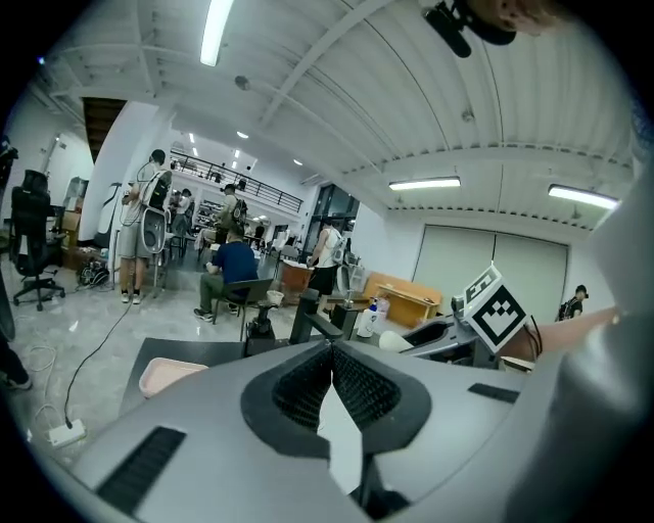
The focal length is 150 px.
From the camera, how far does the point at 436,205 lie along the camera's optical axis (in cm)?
309.6

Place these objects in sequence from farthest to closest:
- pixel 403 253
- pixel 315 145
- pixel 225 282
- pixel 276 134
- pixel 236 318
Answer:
pixel 403 253 > pixel 315 145 > pixel 276 134 > pixel 236 318 > pixel 225 282

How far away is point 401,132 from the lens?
60.48 inches

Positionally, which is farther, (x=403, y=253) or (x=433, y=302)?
(x=403, y=253)

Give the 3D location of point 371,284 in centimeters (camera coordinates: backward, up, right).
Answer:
(-413.4, -51.1, 112.7)

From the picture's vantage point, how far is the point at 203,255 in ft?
8.30

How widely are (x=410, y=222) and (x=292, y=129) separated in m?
3.44

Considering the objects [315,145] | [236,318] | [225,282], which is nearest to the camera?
[225,282]

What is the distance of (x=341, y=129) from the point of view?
1784 mm

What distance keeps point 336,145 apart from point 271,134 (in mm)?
1077

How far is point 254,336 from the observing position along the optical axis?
31.9cm

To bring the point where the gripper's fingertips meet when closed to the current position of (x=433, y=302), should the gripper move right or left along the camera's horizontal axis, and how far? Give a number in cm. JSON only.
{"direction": "right", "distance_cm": 203.1}

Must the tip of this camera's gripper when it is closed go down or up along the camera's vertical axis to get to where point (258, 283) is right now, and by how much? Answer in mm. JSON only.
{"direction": "down", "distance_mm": 114}

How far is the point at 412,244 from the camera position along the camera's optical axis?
3689 mm

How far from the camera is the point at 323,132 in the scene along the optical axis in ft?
6.36

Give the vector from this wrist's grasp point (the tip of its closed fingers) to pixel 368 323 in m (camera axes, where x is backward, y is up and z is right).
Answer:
(-0.481, -0.178, 0.145)

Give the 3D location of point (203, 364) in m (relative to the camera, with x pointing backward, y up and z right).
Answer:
(-0.238, -0.207, -0.266)

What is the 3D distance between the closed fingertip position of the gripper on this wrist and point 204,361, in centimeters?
34.5

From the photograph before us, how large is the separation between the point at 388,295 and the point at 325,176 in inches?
122.15

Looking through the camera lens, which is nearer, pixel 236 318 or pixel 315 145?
pixel 236 318

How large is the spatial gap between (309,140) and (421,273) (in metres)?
3.71

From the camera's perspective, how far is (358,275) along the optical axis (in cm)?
426.4

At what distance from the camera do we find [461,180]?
1.92 meters

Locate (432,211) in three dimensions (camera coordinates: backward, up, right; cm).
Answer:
(-332.9, 134.8, 255.1)

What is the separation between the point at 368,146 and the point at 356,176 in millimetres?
760

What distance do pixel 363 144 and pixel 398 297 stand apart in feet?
10.67

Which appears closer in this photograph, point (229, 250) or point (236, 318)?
point (229, 250)
